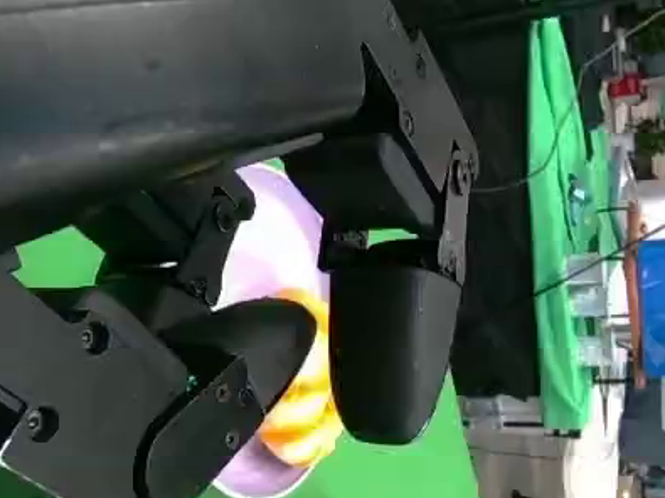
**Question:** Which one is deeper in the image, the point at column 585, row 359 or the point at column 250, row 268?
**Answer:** The point at column 585, row 359

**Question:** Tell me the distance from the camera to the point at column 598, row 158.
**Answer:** 1387 millimetres

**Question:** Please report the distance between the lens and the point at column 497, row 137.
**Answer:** 951 millimetres

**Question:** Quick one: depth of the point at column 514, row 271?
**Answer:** 999 millimetres

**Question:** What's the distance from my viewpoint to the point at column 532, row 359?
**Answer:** 1026 millimetres

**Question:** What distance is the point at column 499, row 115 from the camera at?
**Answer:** 943 millimetres

